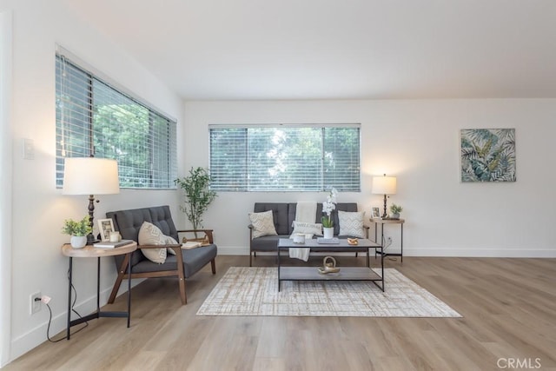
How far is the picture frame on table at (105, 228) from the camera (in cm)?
270.8
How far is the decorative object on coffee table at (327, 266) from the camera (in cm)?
342.2
